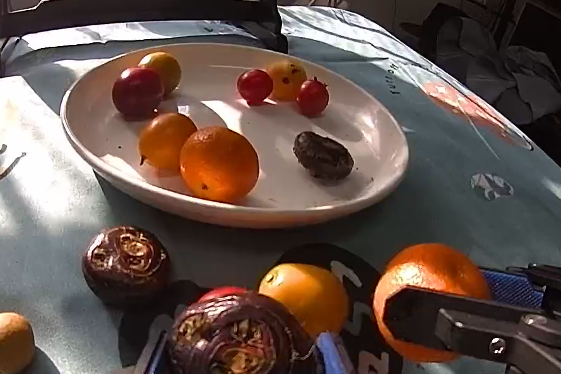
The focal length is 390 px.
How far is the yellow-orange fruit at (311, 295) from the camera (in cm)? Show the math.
Real span: about 4.2 cm
Edges: (275, 265), (345, 324)
Span in pixels = sqrt((345 - 275)^2 + (324 - 265)^2) = 92 px
Distance from the camera = focal length * real span / span in pixels = 390 * 4.2 / 92 = 17.8 cm
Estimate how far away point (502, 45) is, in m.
1.179
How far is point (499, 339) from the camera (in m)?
0.090
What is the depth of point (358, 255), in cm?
22.6
